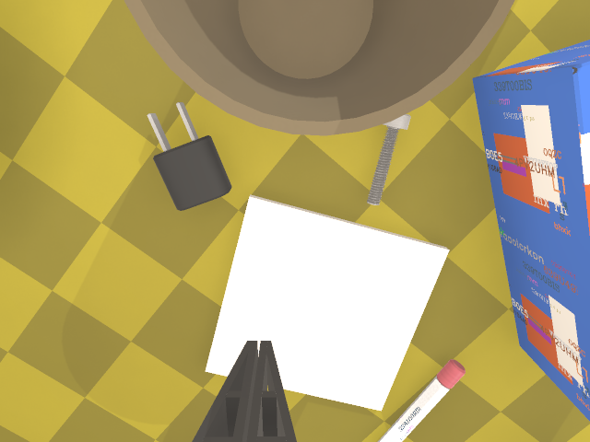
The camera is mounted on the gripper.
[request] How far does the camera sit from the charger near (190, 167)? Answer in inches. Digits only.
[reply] 6.3
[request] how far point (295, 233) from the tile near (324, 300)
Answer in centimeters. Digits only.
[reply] 3.8
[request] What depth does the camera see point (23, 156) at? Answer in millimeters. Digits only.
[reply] 173
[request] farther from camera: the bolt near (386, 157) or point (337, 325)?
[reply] point (337, 325)
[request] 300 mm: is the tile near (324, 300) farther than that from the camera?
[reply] no
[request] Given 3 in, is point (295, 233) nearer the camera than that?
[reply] no
